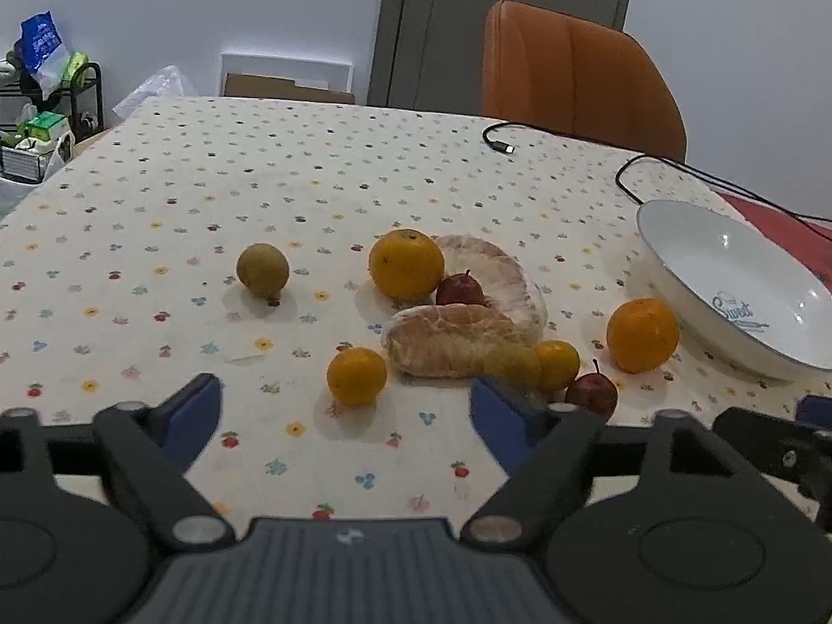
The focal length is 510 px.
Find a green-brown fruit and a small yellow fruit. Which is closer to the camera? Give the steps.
Green-brown fruit: at (261, 266), depth ≈ 24.6 cm
Small yellow fruit: at (355, 371), depth ≈ 19.7 cm
Compare the depths: 19.7 < 24.6
Closer: small yellow fruit
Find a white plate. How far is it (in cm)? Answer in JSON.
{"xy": [730, 282], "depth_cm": 32.4}
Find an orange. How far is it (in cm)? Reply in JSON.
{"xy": [643, 328], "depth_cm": 22.3}
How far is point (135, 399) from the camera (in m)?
0.19
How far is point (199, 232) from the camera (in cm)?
29.9
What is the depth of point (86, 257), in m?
0.26
